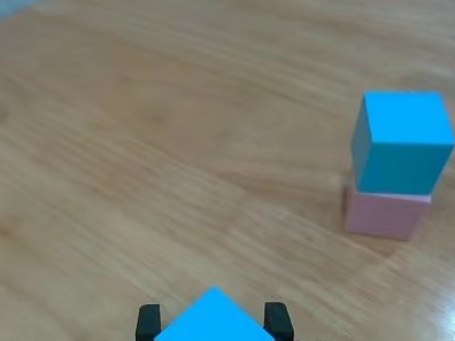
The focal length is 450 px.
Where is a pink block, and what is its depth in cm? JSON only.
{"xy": [392, 216], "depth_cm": 19.8}
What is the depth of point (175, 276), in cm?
20.9
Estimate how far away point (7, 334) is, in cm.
19.9
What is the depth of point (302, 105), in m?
0.27
